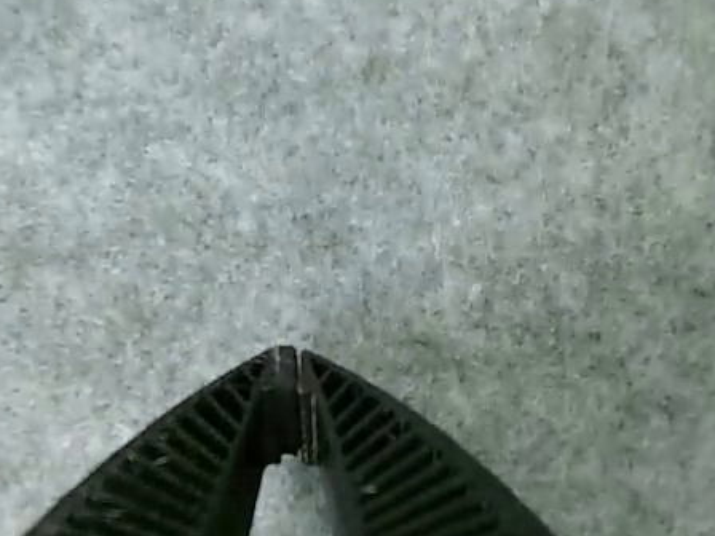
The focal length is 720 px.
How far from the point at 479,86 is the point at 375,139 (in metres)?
0.020

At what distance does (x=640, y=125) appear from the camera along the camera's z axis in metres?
0.127

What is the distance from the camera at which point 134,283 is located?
0.134 meters

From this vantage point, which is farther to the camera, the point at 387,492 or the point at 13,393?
the point at 13,393

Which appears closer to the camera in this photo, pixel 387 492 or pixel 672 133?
pixel 387 492

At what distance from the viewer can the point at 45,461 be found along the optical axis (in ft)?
0.441

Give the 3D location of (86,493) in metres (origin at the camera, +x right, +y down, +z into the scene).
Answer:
(-0.034, 0.028, 0.090)

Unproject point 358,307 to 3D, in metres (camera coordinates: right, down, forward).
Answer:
(0.000, 0.007, 0.130)

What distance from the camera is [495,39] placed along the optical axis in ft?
0.426

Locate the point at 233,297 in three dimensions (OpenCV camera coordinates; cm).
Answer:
(-2.3, 0.5, 13.2)

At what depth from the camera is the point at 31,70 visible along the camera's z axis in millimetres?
138

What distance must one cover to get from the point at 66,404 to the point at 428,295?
0.070m

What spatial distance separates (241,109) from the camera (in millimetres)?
134

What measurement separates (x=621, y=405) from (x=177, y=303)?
0.261 feet

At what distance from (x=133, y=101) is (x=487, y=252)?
2.83 inches

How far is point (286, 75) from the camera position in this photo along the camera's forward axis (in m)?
0.133

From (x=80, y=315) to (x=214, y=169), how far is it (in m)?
0.037

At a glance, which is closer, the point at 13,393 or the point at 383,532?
the point at 383,532

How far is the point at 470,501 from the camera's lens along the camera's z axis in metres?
0.090

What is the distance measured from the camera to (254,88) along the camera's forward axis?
134 millimetres
